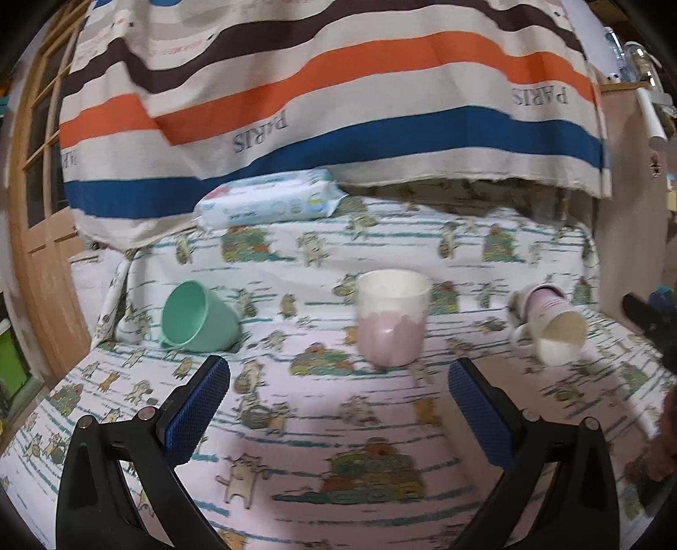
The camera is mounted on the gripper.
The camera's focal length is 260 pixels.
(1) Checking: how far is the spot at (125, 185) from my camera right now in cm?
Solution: From where the picture was taken, the spot at (125, 185) is about 27.9 centimeters away.
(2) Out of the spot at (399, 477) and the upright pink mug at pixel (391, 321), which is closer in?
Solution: Depth-wise, of the spot at (399, 477) and the upright pink mug at pixel (391, 321), the nearer is the spot at (399, 477).
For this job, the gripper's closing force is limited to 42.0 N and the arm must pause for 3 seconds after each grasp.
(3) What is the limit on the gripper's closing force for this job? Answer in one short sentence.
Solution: The gripper's closing force is limited to 42.0 N.
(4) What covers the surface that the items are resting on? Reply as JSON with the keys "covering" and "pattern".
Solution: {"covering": "cloth", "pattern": "cartoon animals and teal lines on white"}
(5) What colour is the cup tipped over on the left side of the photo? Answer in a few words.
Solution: Mint green
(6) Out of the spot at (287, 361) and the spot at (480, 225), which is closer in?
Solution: Between the spot at (287, 361) and the spot at (480, 225), the one closer to the camera is the spot at (287, 361).
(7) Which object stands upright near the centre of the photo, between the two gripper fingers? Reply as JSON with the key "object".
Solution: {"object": "cup"}
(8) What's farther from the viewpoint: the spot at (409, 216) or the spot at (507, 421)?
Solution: Of the spot at (409, 216) and the spot at (507, 421), the one with the larger depth is the spot at (409, 216).
